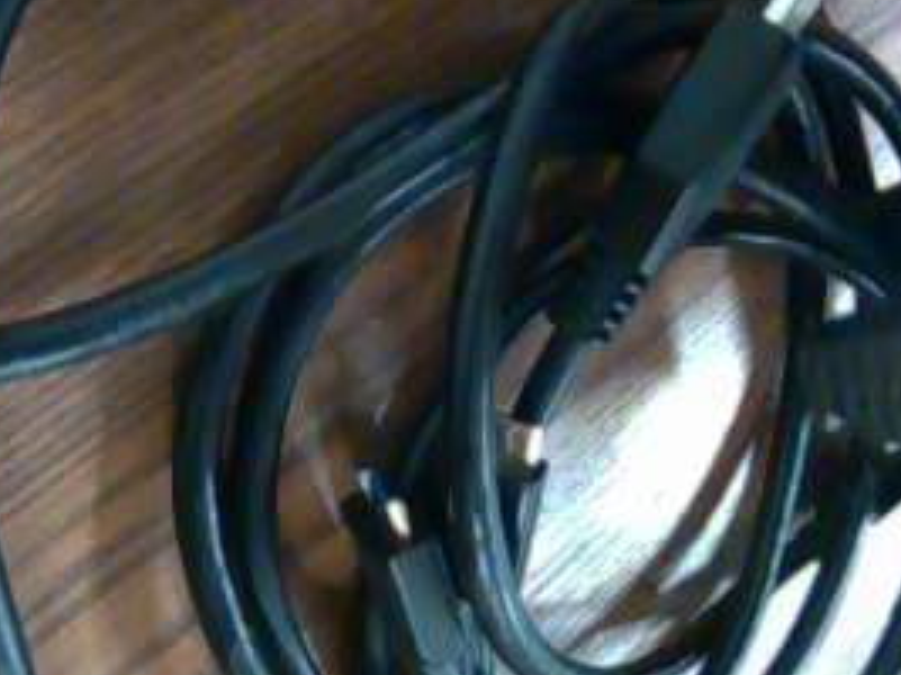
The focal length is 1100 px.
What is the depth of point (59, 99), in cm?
11.4
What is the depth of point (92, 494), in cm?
12.7
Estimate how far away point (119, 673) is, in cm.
13.3
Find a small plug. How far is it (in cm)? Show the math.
Location: (737, 82)
Opposite edges: (654, 120), (736, 173)
Span in pixels = sqrt((736 - 654)^2 + (173 - 120)^2) = 98 px
True span: about 1.2 cm
Depth = focal length * true span / span in pixels = 1100 * 1.2 / 98 = 13.5 cm
